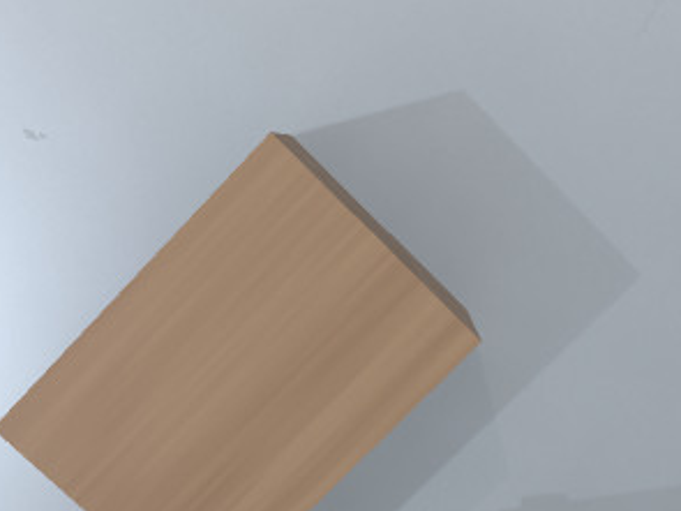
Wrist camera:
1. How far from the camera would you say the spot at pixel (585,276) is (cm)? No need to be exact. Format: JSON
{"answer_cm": 15}
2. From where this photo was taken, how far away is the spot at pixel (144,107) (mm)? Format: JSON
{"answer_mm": 152}
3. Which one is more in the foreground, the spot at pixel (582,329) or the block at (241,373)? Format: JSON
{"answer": "block at (241,373)"}
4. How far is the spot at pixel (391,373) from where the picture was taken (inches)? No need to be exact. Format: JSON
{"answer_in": 5}
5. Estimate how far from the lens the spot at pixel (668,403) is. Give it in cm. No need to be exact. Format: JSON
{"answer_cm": 15}
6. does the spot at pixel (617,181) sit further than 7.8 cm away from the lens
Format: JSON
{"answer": true}
